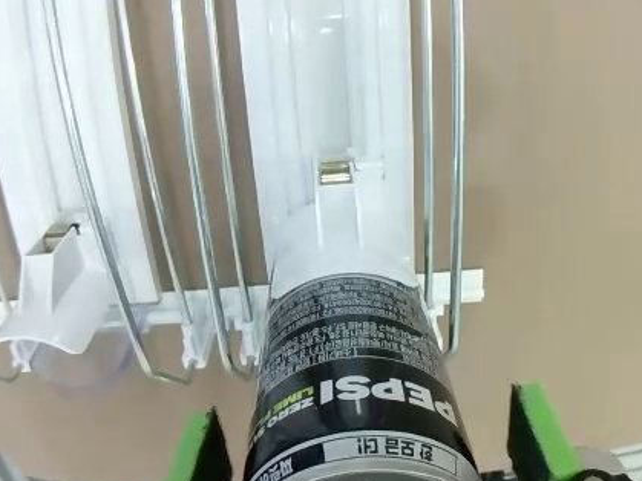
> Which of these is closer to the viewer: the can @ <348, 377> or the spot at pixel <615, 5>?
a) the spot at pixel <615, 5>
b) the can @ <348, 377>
b
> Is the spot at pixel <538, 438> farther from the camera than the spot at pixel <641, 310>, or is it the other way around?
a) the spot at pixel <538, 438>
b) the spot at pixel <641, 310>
b
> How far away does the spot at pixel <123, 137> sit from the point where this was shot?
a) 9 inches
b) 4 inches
a
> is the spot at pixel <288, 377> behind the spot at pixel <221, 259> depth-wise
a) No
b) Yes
a
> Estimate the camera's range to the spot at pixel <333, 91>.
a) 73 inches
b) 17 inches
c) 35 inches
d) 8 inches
d
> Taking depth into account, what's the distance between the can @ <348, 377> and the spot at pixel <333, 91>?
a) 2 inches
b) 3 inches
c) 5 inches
c
